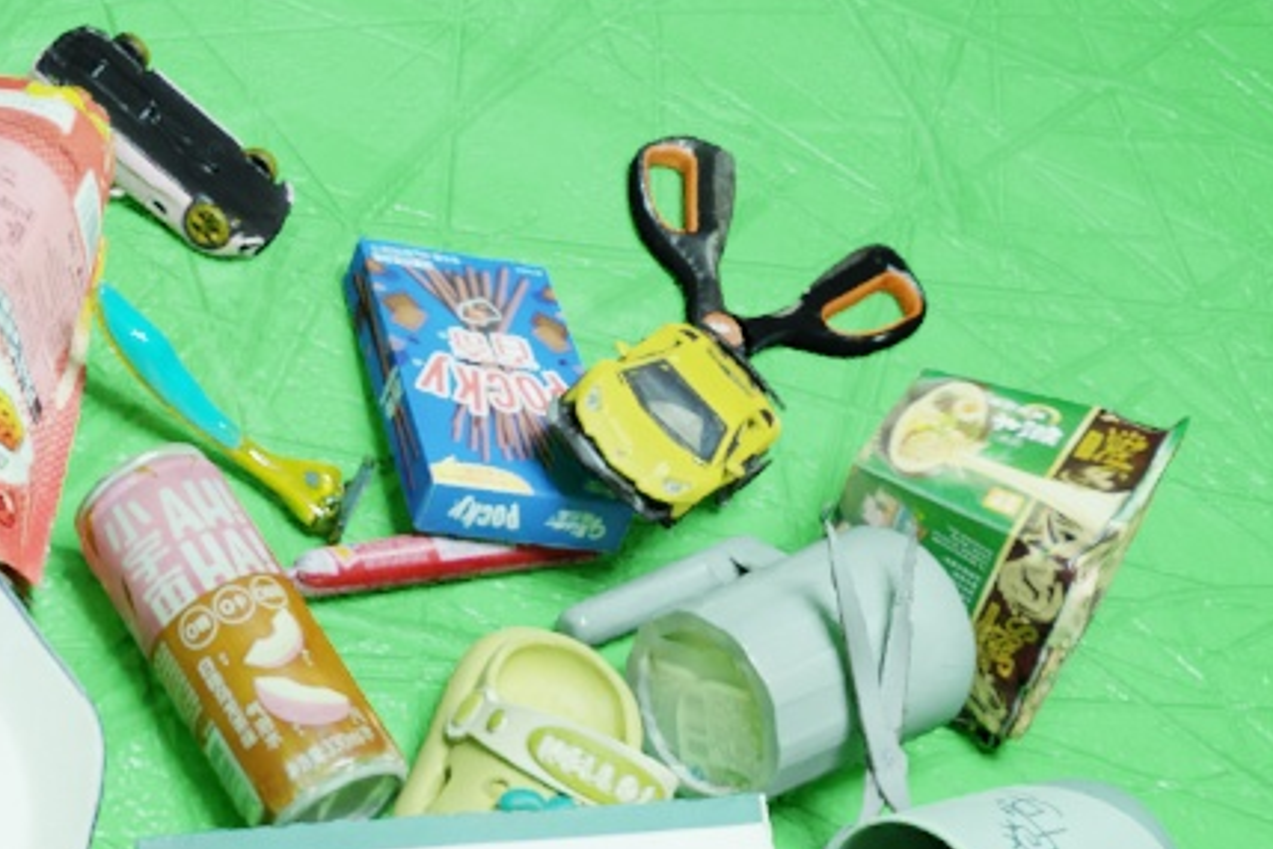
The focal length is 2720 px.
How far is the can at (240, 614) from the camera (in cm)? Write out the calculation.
Endpoints: (126, 461), (362, 817)
Real size: about 14.8 cm
Size in pixels = sqrt((362 - 126)^2 + (817 - 461)^2) = 427 px
Depth = focal length * real size / size in pixels = 2720 * 14.8 / 427 = 94.3 cm
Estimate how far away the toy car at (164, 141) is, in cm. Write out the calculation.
Endpoints: (48, 45), (272, 242)
Real size: about 12.2 cm
Size in pixels = sqrt((272 - 48)^2 + (242 - 45)^2) = 298 px
Depth = focal length * real size / size in pixels = 2720 * 12.2 / 298 = 111.4 cm
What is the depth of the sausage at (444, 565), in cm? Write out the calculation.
Endpoints: (298, 587), (594, 551)
Real size: about 11.3 cm
Size in pixels = sqrt((594 - 298)^2 + (587 - 551)^2) = 298 px
Depth = focal length * real size / size in pixels = 2720 * 11.3 / 298 = 103.1 cm
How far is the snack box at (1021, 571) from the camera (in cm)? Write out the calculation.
Endpoints: (1146, 422), (984, 745)
Real size: about 14.2 cm
Size in pixels = sqrt((1146 - 984)^2 + (745 - 422)^2) = 361 px
Depth = focal length * real size / size in pixels = 2720 * 14.2 / 361 = 107.0 cm
